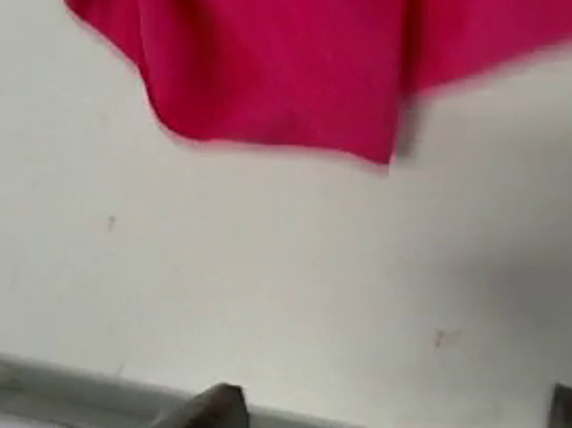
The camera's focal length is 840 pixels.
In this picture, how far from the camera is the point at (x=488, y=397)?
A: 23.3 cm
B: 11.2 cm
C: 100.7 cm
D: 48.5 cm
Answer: A
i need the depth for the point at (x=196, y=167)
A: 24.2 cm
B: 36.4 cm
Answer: A
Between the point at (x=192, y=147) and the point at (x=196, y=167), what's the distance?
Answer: 0.6 cm
